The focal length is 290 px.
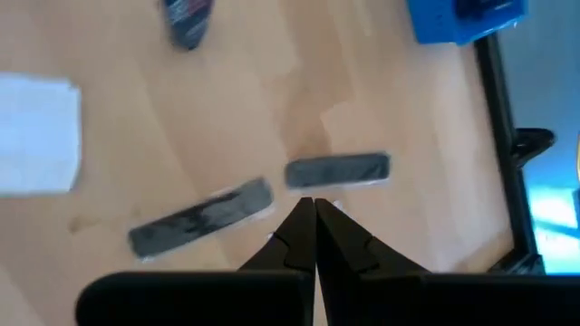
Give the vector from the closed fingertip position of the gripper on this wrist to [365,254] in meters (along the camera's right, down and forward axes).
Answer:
(0.007, 0.002, -0.043)

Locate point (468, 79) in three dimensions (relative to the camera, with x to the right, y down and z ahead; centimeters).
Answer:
(23.0, -10.6, 37.4)

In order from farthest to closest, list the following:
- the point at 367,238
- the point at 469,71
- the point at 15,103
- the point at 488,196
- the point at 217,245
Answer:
the point at 488,196 > the point at 469,71 > the point at 217,245 > the point at 15,103 > the point at 367,238

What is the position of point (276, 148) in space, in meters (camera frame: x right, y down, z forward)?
(-0.011, -0.012, 0.284)

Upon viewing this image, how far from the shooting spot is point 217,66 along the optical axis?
25.6cm

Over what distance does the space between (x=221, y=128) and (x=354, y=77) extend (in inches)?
5.90

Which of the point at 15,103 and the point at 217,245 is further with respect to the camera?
the point at 217,245

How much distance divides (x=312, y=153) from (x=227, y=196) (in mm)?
94

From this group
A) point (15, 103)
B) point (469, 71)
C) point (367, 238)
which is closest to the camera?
point (367, 238)

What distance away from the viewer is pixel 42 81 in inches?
8.27

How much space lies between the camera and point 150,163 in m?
0.243

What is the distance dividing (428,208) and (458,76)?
17.0 cm

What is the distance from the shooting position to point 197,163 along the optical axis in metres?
0.257

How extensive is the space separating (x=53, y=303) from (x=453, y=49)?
18.78 inches

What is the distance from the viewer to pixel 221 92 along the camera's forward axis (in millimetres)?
259

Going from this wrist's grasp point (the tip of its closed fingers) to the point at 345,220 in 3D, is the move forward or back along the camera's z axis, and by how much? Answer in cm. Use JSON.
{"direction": "back", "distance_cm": 2.4}

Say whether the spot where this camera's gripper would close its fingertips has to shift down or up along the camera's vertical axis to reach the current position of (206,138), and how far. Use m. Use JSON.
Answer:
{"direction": "up", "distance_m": 0.039}

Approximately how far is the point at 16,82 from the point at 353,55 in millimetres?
283

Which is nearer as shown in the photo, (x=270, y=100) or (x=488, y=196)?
(x=270, y=100)

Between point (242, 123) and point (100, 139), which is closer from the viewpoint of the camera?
point (100, 139)

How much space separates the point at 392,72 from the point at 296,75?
0.118 m

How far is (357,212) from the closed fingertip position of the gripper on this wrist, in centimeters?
23.1

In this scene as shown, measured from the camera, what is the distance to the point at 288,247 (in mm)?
68

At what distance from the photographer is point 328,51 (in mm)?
295

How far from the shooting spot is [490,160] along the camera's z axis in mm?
405

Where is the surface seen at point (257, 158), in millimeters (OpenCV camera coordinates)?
(-29, -3, 278)

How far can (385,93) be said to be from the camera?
327 millimetres
